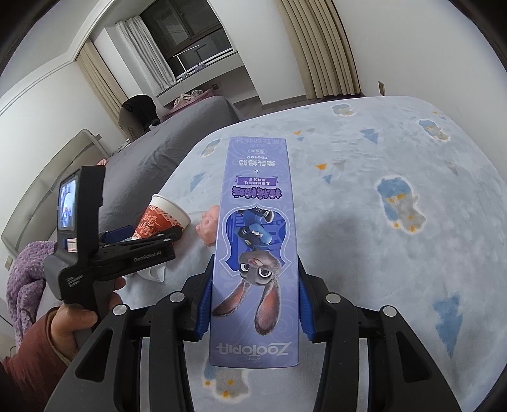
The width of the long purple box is 4.3cm.
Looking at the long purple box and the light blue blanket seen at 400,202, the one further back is the light blue blanket.
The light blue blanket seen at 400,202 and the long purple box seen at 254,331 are 20.3cm apart.
